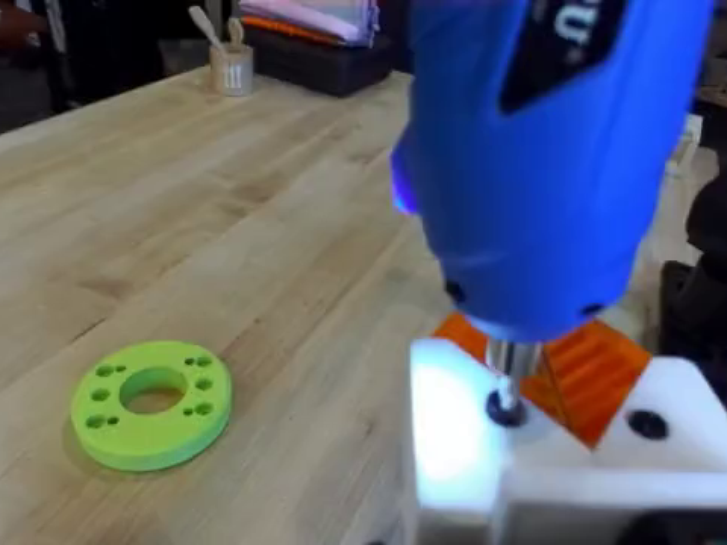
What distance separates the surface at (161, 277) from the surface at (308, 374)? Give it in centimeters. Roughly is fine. It's about 15 cm.
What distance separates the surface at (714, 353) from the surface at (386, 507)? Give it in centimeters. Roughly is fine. It's about 29 cm.
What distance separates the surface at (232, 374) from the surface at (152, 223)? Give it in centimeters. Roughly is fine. It's about 20 cm.
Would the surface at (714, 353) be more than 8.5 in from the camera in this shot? Yes
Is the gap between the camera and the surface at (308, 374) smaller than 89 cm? Yes
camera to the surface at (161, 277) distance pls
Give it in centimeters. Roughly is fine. About 44 cm from the camera.
